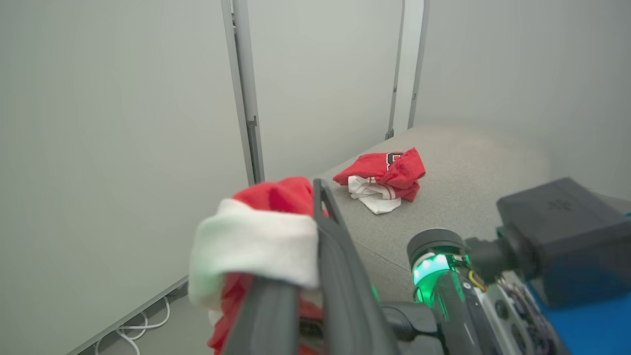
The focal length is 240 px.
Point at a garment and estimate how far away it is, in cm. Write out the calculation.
Location: (382, 176)
Edges: (351, 194), (422, 162)
Size in pixels = √((422 − 351)² + (194 − 162)²) = 78 px
Physical size ≈ 16.8 cm
Depth = focal length × physical size ÷ size in pixels = 240 × 16.8 ÷ 78 = 51.7 cm
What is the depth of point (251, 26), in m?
0.69
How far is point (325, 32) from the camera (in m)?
0.91
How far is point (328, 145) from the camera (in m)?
1.14
